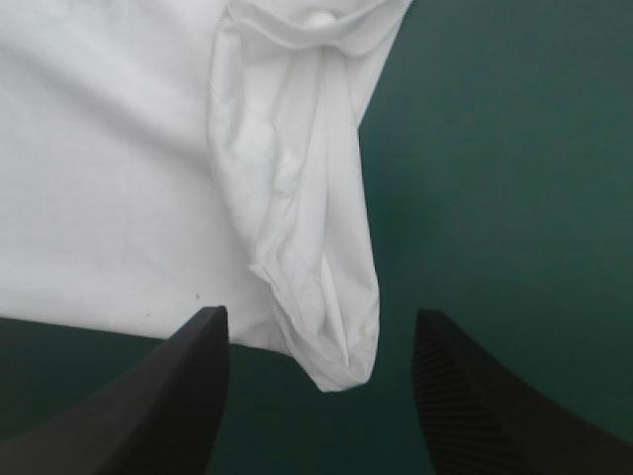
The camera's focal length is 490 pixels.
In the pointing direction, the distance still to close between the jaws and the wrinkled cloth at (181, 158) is 14 cm.
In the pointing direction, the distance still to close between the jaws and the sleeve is 14 cm.
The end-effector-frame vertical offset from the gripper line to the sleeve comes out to 6 cm up.
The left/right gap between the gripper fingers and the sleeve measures 1 cm to the left.
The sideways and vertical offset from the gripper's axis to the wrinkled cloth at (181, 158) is 7 cm to the left and 1 cm up.
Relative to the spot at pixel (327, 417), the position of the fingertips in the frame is higher.
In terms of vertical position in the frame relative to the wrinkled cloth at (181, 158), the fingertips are further down.
